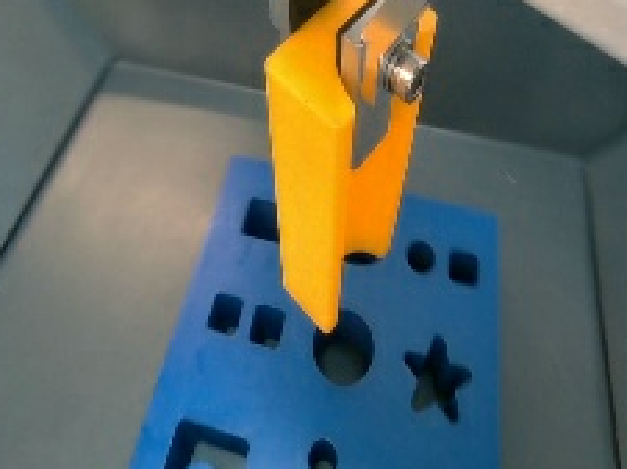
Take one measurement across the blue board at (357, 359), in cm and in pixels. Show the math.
Real span ≈ 23.0 cm
Edge pixels: (167, 359), (497, 359)
Apparent span = 497 - 167 = 330 px
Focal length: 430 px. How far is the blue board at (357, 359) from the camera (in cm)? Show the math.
Depth = focal length · real span / apparent span = 430 · 23.0 / 330 = 30.0 cm
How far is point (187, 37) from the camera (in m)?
0.477
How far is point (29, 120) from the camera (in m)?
0.441
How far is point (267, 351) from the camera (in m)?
0.305
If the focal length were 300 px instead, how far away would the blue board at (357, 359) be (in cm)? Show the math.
Depth = focal length · real span / apparent span = 300 · 23.0 / 330 = 20.9 cm
